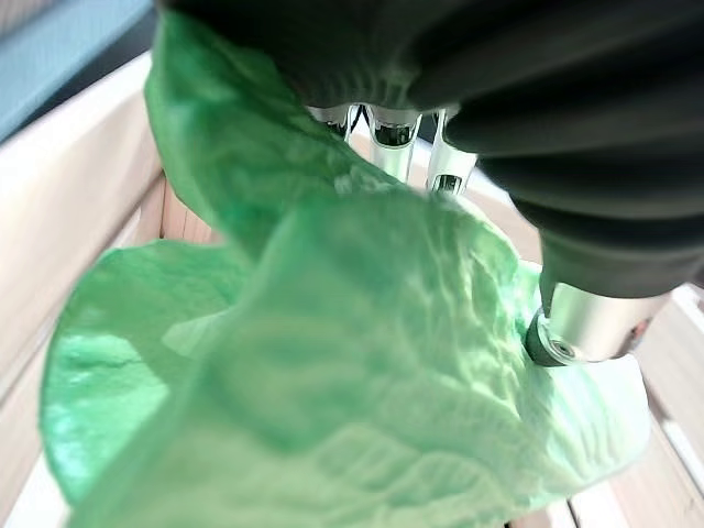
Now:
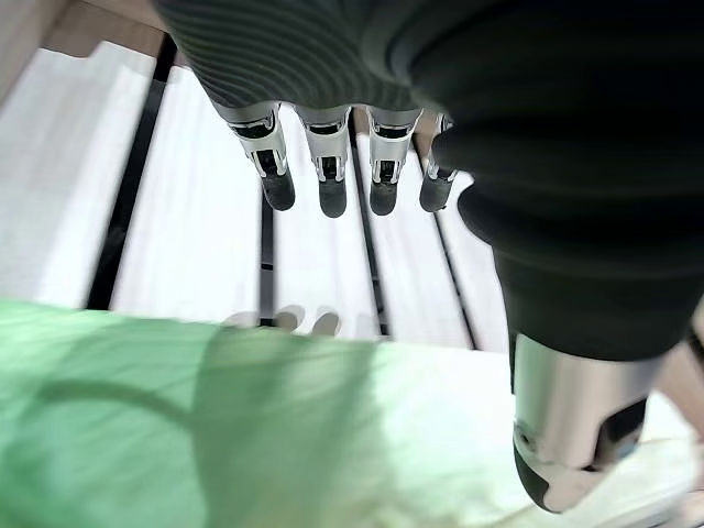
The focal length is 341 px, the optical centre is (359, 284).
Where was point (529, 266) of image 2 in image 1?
on the gripper
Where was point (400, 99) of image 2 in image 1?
on the gripper
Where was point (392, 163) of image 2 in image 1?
moved
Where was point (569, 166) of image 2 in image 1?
on the gripper
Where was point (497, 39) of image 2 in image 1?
on the gripper
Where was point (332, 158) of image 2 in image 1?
moved
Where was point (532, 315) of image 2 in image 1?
on the gripper
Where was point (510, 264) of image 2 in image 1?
on the gripper
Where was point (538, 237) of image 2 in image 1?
on the gripper
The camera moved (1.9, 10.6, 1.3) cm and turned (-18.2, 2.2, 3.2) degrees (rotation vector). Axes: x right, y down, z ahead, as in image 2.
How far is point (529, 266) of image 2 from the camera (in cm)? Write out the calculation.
In image 1: it moves with the camera, so can't triangulate
Depth by eye ≈ 6.3 cm
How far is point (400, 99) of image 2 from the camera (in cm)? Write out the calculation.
In image 1: it moves with the camera, so can't triangulate
Depth by eye ≈ 7.9 cm
